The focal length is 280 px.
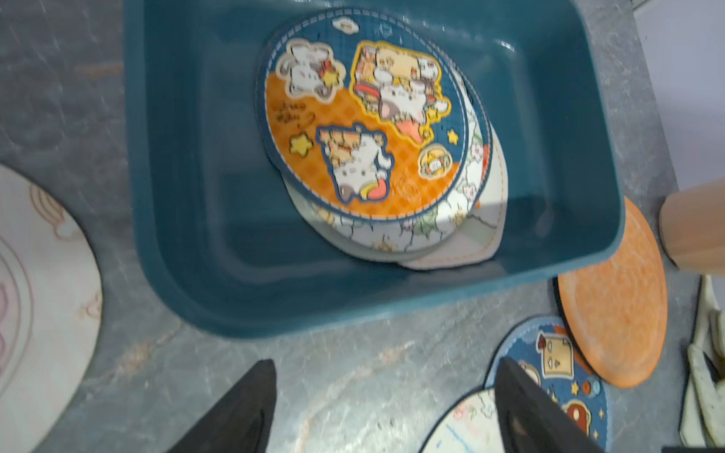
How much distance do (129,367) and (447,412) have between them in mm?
226

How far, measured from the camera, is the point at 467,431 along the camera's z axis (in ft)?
0.789

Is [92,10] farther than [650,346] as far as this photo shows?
No

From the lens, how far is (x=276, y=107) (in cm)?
21.0

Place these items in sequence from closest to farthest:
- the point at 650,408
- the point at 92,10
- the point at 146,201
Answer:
the point at 146,201, the point at 92,10, the point at 650,408

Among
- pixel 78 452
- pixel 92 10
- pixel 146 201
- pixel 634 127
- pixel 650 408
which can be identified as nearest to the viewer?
pixel 146 201

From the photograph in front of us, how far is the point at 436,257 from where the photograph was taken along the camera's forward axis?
237 mm

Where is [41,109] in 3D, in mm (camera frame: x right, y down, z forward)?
(-187, -64, 174)

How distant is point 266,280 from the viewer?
20.4 centimetres

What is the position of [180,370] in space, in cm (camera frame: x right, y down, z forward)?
(-11.0, 8.2, 18.4)

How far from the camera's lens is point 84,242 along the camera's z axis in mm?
173

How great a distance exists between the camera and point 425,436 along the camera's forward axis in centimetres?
23.1

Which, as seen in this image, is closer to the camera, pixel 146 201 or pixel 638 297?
pixel 146 201

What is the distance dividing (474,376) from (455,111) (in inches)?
8.79

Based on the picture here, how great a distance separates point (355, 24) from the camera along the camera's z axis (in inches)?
9.28

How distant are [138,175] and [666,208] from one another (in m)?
0.575

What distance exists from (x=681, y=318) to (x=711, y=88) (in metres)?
0.314

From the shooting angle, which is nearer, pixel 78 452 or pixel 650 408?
pixel 78 452

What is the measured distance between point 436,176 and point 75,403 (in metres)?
0.266

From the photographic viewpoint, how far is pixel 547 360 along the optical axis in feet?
0.914

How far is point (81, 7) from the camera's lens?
18.5cm

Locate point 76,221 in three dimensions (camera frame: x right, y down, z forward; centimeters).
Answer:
(-16.5, -0.3, 17.4)

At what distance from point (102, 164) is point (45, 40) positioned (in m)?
0.077
